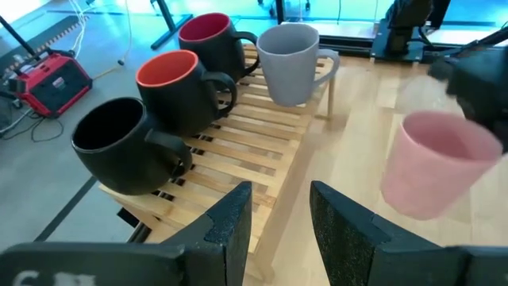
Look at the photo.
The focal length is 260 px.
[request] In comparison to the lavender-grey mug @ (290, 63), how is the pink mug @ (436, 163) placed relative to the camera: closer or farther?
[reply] closer
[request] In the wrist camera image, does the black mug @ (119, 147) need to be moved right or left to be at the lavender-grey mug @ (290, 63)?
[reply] right
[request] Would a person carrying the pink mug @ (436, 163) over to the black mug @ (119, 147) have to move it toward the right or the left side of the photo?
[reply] left
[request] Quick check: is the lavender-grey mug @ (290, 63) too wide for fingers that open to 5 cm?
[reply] yes
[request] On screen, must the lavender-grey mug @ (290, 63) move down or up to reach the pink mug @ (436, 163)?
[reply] down
